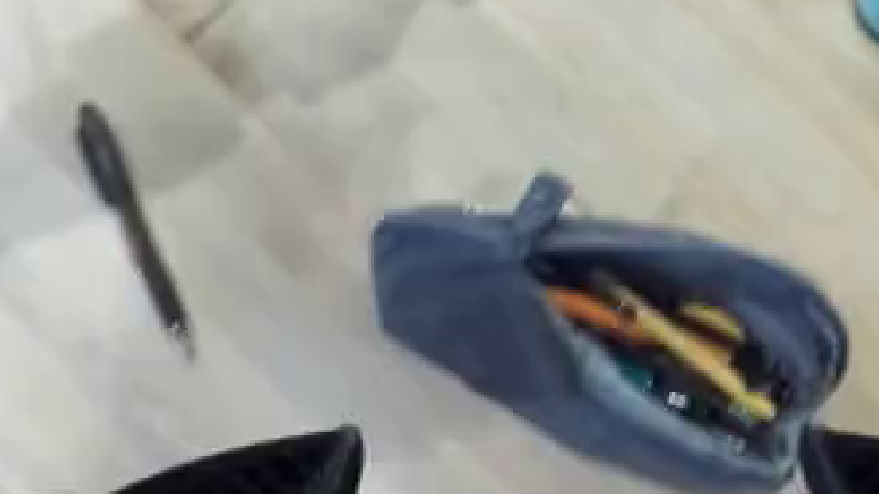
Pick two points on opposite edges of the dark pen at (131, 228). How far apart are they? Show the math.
True size ≈ 13.0 cm
Opposite edges: (82, 106), (174, 336)
Size in pixels = √((174 - 82)² + (336 - 106)²) = 248 px
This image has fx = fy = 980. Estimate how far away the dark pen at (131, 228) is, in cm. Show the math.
Depth = focal length · true size / size in pixels = 980 · 13.0 / 248 = 51.4 cm
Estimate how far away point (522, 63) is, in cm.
54.6
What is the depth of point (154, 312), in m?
0.495
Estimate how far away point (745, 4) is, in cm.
56.9
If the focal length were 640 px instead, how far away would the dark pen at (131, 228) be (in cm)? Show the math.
Depth = focal length · true size / size in pixels = 640 · 13.0 / 248 = 33.5 cm
